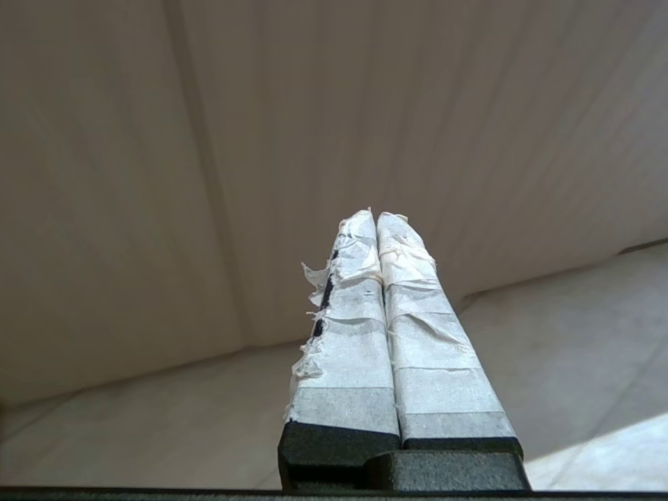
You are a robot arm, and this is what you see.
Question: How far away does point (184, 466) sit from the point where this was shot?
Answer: Approximately 77.0 cm

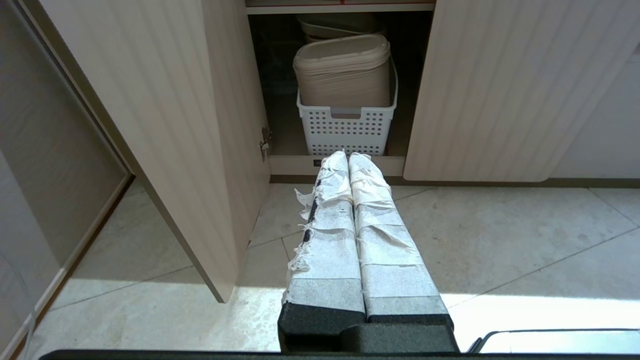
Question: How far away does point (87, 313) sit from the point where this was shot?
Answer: Approximately 76.2 cm

